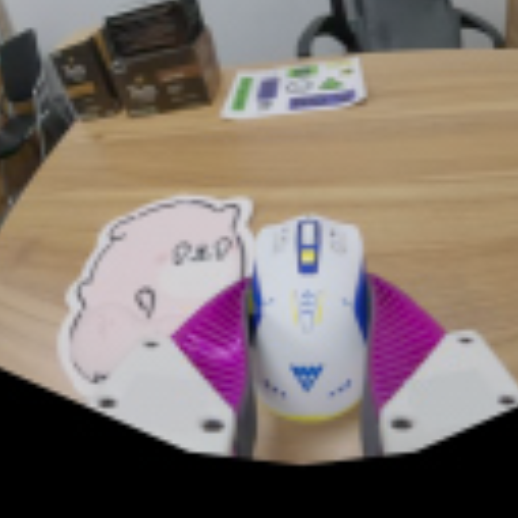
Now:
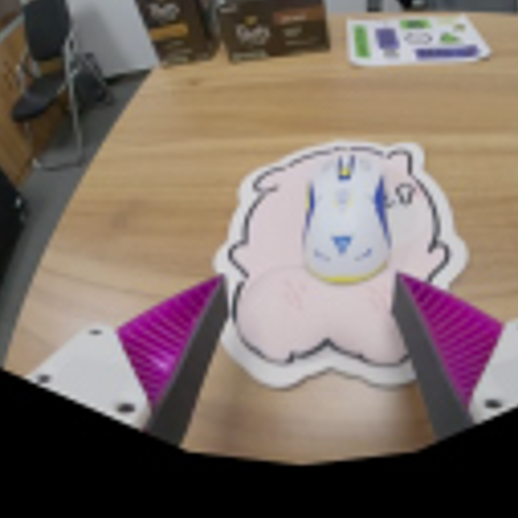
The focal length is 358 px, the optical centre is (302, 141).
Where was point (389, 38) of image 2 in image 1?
[270, 88]
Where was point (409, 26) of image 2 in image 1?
[295, 74]
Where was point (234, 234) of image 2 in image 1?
[85, 273]
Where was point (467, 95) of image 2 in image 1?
[323, 145]
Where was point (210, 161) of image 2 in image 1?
[87, 209]
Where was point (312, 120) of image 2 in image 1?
[171, 174]
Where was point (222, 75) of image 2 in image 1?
[119, 130]
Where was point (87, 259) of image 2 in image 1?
out of view
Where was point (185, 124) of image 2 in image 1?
[80, 175]
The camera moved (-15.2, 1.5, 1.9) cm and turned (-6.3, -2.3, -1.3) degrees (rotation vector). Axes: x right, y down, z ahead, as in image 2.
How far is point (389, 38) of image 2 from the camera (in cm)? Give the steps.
Match in image 1: (270, 88)
Lens distortion: too large to triangulate
Estimated depth ≈ 50.1 cm
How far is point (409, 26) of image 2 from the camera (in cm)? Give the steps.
Match in image 1: (295, 74)
Lens distortion: too large to triangulate
Estimated depth ≈ 52.1 cm
